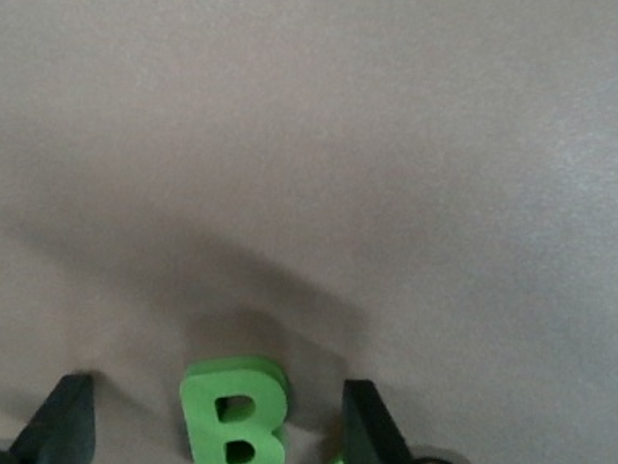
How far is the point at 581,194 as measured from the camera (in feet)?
0.501

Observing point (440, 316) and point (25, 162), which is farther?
point (440, 316)

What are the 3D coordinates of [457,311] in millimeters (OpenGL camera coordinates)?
(36, -19, -158)

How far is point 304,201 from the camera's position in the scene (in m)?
0.147

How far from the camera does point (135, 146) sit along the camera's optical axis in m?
0.139

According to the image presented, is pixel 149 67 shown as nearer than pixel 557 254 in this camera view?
Yes

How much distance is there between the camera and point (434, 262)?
154mm

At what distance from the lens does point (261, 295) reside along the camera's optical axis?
152 millimetres

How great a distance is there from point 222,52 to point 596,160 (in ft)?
0.295

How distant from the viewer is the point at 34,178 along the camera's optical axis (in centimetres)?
13.9

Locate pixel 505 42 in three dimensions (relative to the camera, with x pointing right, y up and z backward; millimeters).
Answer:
(43, 42, -140)

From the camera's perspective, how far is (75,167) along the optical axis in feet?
0.455

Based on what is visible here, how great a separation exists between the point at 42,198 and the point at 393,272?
85 mm

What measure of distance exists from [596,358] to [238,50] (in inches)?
4.60

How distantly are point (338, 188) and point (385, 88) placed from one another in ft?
0.082

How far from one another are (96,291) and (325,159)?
63 millimetres

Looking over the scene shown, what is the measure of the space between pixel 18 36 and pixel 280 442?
4.47 inches

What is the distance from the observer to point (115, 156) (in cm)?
13.9

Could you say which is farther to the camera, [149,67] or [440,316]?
[440,316]

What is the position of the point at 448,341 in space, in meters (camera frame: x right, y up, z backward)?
(0.034, -0.027, -0.161)

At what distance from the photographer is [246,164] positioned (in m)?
0.143
